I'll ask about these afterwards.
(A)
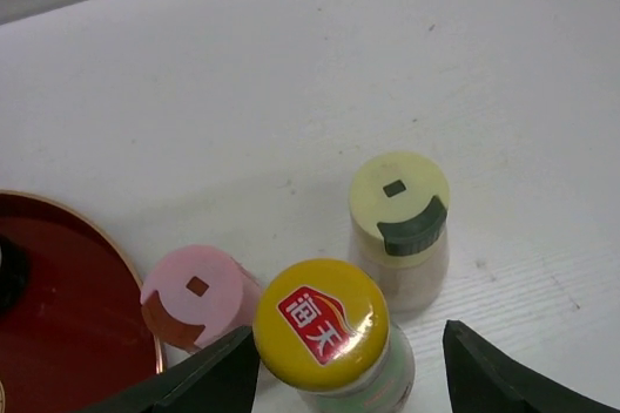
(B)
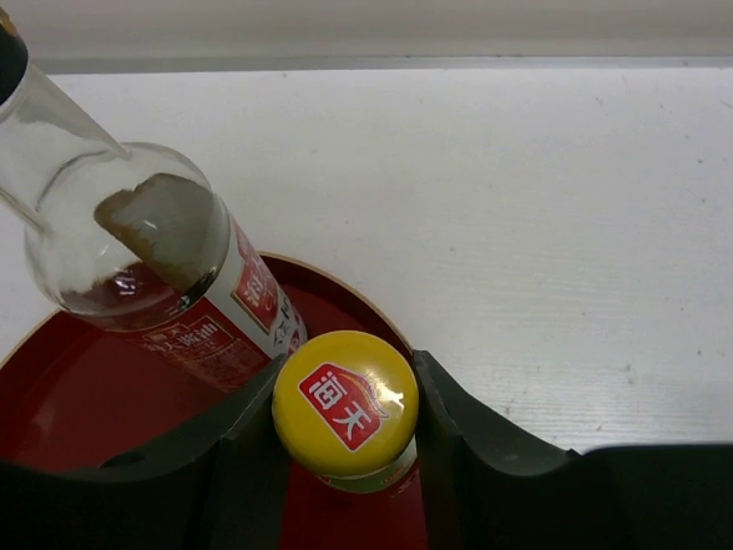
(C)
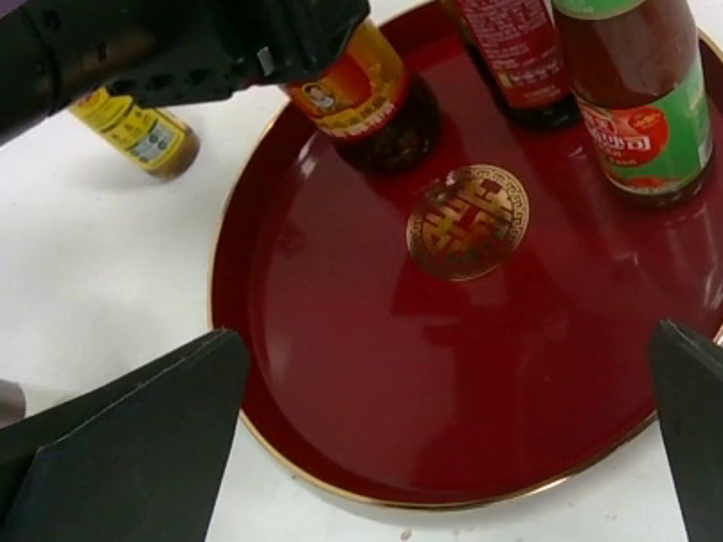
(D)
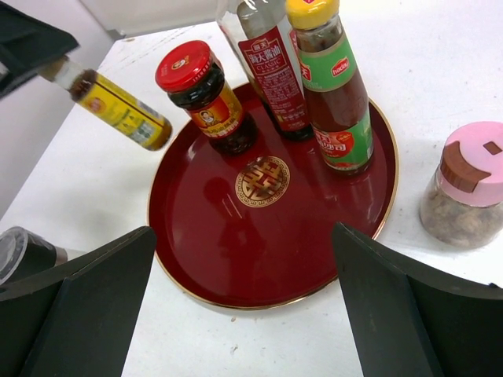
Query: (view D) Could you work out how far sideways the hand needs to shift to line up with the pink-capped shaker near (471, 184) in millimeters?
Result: 141 mm right
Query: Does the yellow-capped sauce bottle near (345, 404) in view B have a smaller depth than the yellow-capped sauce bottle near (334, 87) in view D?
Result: yep
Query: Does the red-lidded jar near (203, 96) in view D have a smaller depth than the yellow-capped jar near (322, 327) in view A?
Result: nope
